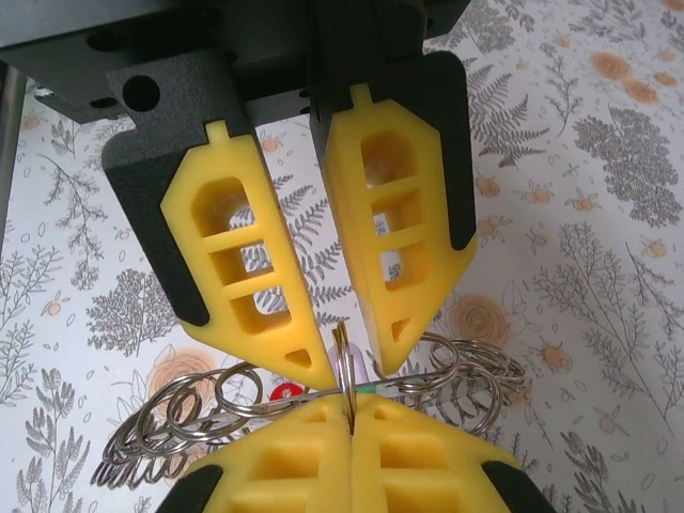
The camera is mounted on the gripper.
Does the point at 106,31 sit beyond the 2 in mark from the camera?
yep
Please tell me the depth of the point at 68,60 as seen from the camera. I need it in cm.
7.2 cm
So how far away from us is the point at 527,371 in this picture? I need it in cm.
27.1 cm
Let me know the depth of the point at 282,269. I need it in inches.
3.4 in
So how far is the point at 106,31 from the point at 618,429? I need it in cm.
31.8 cm
